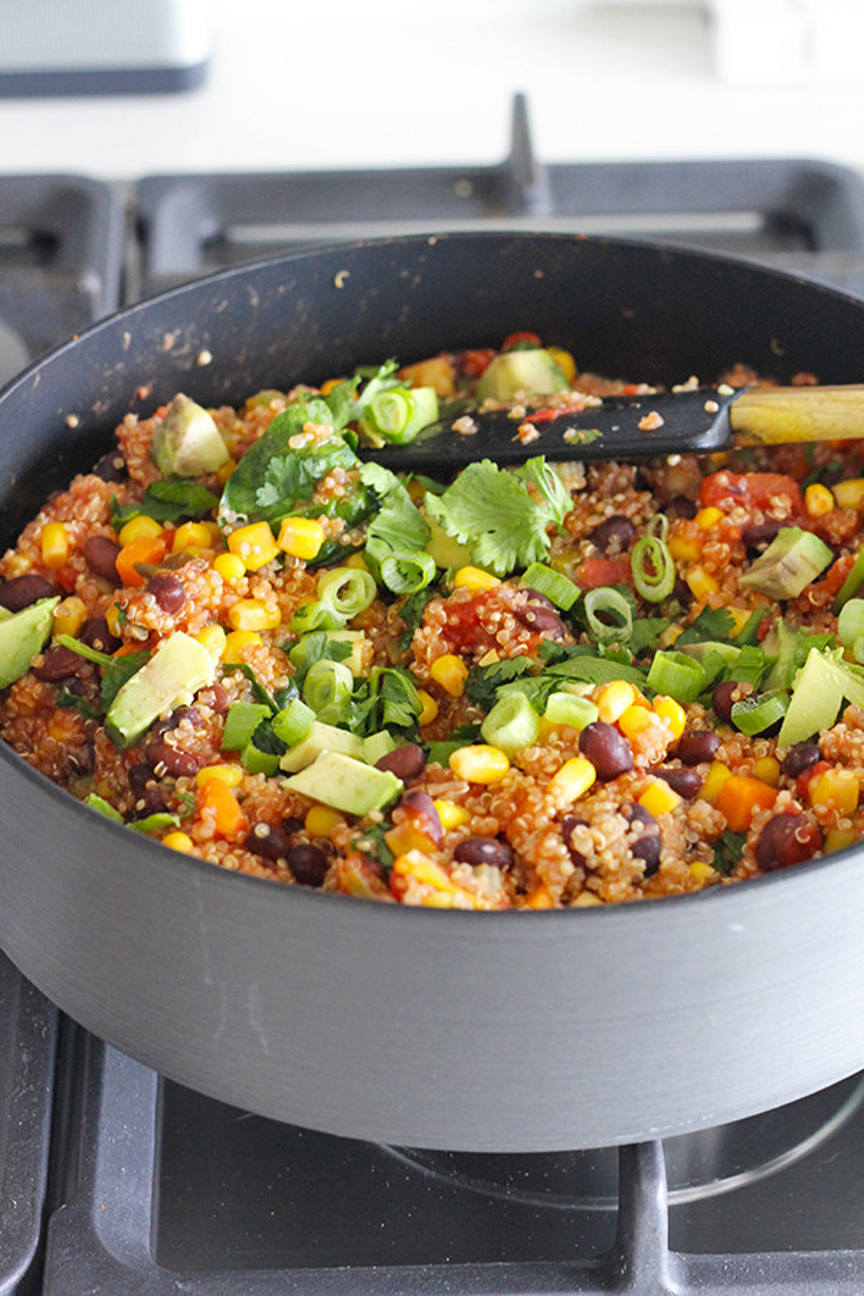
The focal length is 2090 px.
<question>Give me the width of the diced avocado seen at <346, 784>, please. Tell me briefly.</question>
<answer>Somewhere near 0.013 m.</answer>
<question>The diced tomato seen at <750, 490> and the diced avocado seen at <346, 784>: which of them is farther from the lens? Answer in a sentence.</question>
<answer>The diced tomato is the more distant one.</answer>
<question>Width of the cilantro leaf seen at <494, 517> please. Tell me briefly.</question>
<answer>Around 0.033 m across.</answer>
<question>Calculate the distance from the cilantro leaf seen at <494, 517> to the diced tomato seen at <750, 490>. Tell me briefly.</question>
<answer>roughly 0.081 m</answer>
<question>The length of the diced tomato seen at <750, 490> is what? Tell me briefly.</question>
<answer>Best guess, 0.029 m.</answer>
